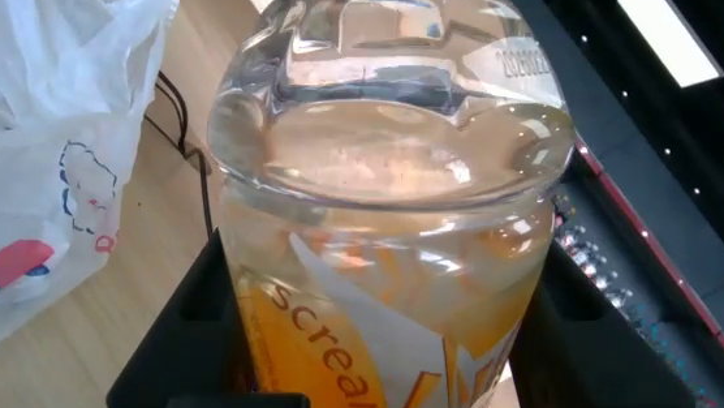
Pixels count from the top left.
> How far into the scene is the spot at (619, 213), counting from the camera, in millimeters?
1738mm
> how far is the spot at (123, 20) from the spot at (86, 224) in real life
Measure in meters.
0.148m
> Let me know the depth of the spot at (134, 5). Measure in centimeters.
27.2cm
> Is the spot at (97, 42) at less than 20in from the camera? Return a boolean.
true
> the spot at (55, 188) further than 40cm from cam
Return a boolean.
false
